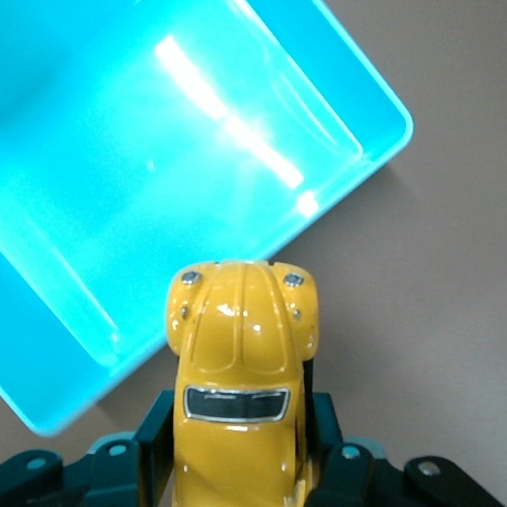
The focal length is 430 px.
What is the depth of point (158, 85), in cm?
36.3
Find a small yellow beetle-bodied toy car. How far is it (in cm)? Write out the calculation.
Location: (242, 318)
Endpoints: (174, 395), (304, 395)
Size in pixels = 304 − 174 = 130 px
Actual size ≈ 3.9 cm
Depth = focal length × actual size ÷ size in pixels = 430 × 3.9 ÷ 130 = 12.9 cm
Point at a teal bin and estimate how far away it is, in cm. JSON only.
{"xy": [109, 143], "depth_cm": 36.9}
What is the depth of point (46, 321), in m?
0.366
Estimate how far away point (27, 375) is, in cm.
31.0
